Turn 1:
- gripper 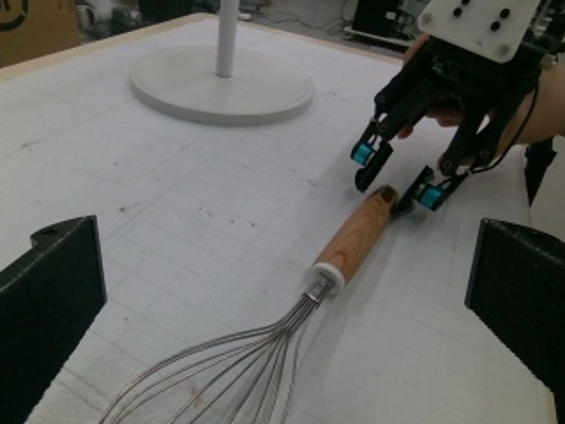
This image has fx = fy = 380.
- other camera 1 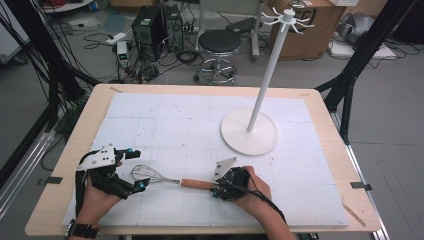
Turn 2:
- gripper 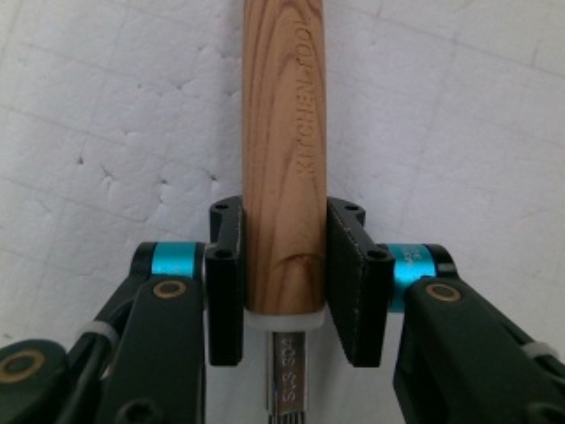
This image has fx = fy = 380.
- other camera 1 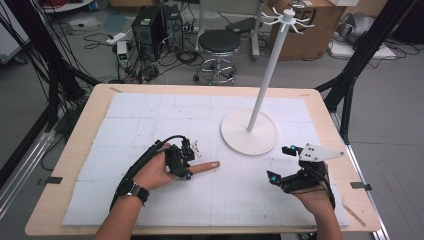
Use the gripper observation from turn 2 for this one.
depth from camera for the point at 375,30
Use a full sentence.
The camera sees the point at 375,30 at a depth of 115 mm.
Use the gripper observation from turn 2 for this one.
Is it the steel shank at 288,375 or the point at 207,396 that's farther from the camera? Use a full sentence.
Of the steel shank at 288,375 and the point at 207,396, the more distant from the viewpoint is the point at 207,396.
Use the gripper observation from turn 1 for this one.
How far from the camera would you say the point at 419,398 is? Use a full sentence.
The point at 419,398 is at a depth of 187 mm.
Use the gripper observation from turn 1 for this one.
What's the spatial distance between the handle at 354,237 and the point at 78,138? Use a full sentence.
The straight-line distance between the handle at 354,237 and the point at 78,138 is 240 mm.
